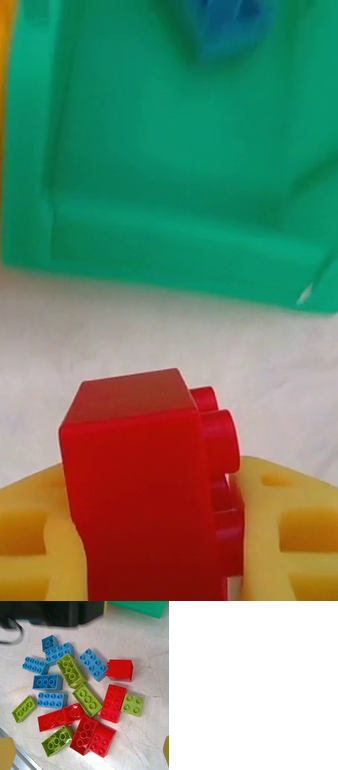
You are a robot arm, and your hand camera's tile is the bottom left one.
Any idea how wide the loose bricks seen at (80, 695) is? 0.032 m
What is the distance between the camera and the loose bricks seen at (80, 695)? 0.300 m
